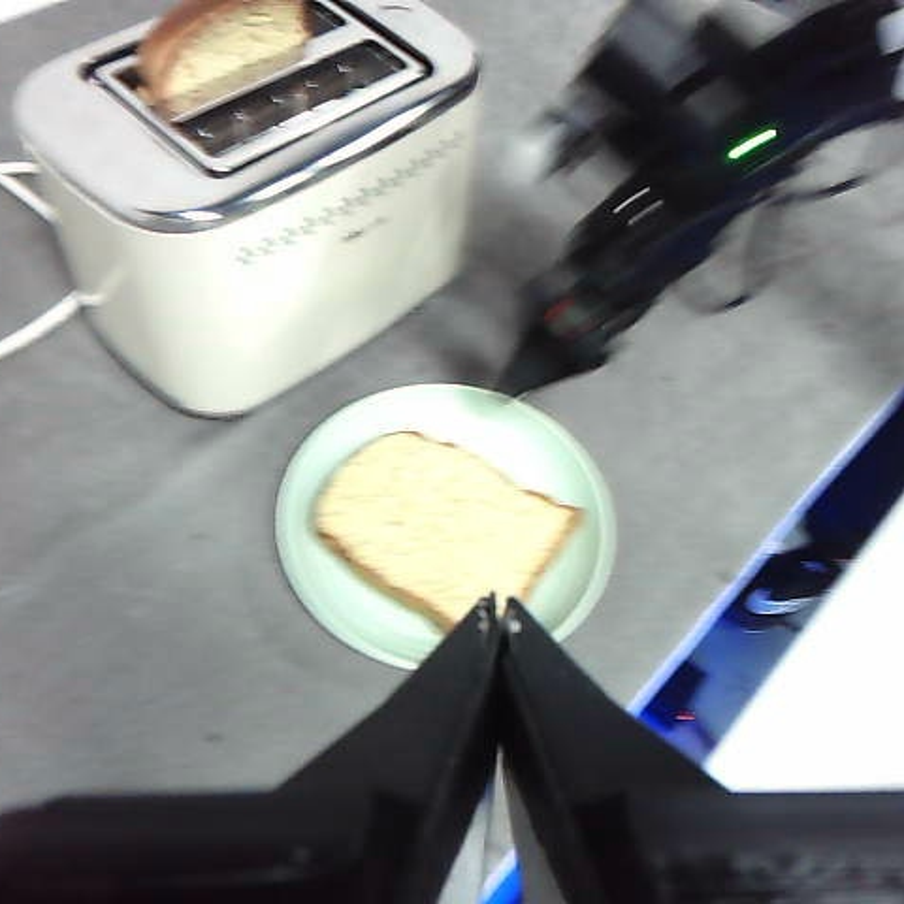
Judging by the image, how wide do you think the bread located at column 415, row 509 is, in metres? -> 0.141 metres
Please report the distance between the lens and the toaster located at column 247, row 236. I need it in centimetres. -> 44.1 centimetres
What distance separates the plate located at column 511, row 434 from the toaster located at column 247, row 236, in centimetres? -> 22.1 centimetres
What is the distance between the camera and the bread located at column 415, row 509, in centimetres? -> 53.6 centimetres
